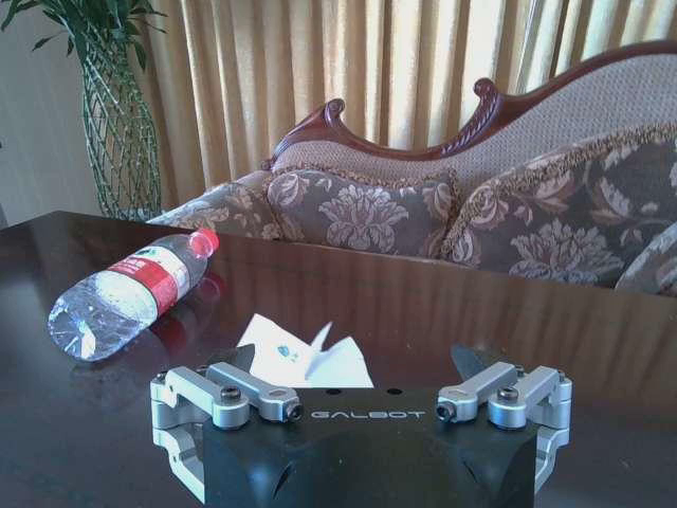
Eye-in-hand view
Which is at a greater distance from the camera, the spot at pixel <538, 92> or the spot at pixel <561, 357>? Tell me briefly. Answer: The spot at pixel <538, 92> lies farther out.
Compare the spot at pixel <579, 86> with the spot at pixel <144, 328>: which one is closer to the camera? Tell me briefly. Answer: The spot at pixel <144, 328>, it seems.
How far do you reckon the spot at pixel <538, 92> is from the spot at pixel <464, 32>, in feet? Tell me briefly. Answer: The distance is about 2.1 feet.
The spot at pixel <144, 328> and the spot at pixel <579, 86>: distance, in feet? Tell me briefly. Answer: Around 5.0 feet.
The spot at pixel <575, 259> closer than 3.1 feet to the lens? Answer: no
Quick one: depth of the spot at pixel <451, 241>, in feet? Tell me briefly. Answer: Somewhere near 4.6 feet.
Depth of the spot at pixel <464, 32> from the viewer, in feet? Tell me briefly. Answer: 6.1 feet.
